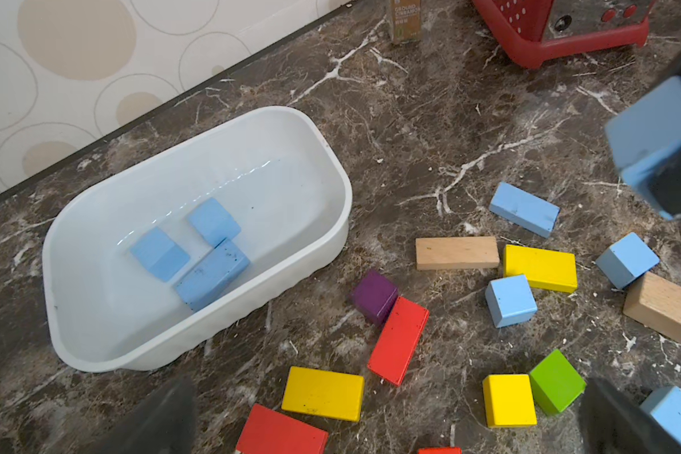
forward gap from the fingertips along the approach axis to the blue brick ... 26 cm
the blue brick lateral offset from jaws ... right by 13 cm
